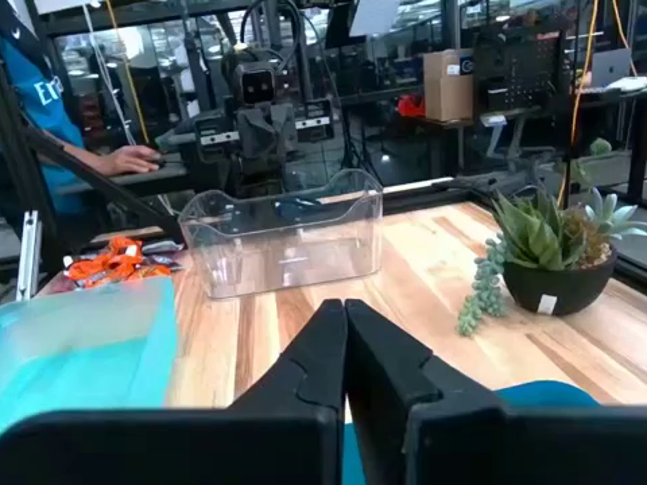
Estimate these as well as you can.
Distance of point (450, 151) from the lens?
~9.1 ft.
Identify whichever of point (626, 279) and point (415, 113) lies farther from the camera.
Point (415, 113).
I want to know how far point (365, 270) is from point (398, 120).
~8.5 ft.
